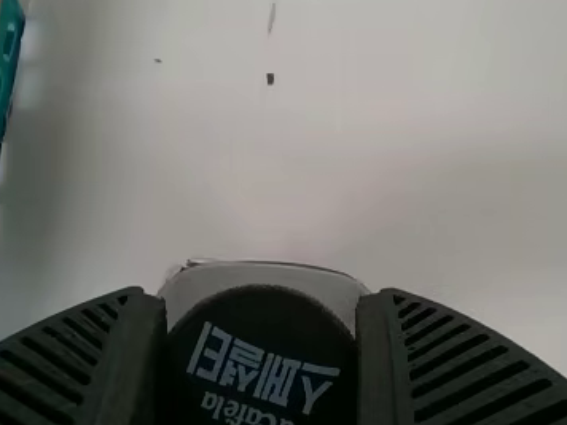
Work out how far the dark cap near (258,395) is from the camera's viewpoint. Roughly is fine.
11 cm.
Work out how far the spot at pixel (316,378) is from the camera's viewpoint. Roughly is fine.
11 cm.
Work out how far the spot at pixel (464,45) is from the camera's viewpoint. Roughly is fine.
33 cm.
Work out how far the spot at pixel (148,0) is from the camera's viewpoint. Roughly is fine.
34 cm.
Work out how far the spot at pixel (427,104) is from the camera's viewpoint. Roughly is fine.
32 cm.
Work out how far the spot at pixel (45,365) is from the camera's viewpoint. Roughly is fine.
10 cm.
